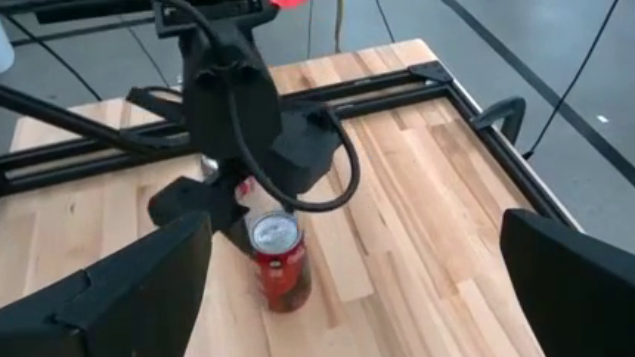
will need to grip the red can at [276, 235], how wide is it
Roughly 5.3 centimeters
What's the range from the camera to the red can at [276, 235]?
Roughly 49.2 centimeters
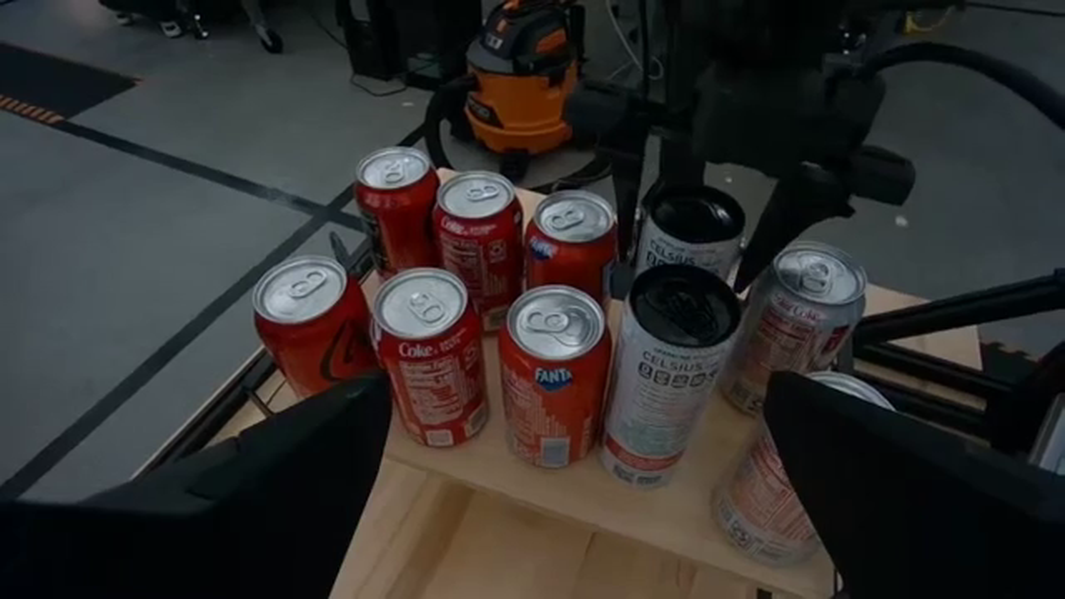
will need to grip the silver can at [807, 293], how wide is it
Roughly 6.1 centimeters
What's the range from the camera to the red can at [312, 310]?
Roughly 30.9 centimeters
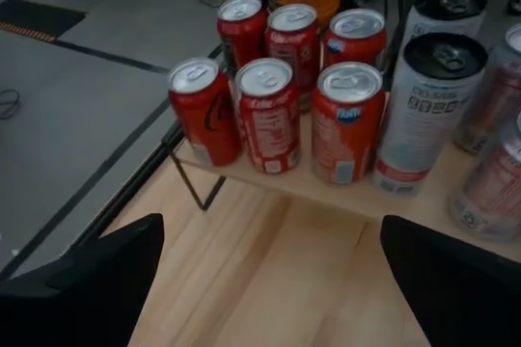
What's the range from the camera to the red can at [199, 90]?
Roughly 30.5 centimeters
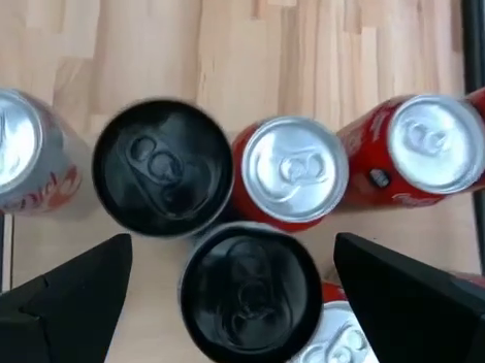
What's the range from the camera to the black-topped can at [163, 164]?
Roughly 13.0 centimeters
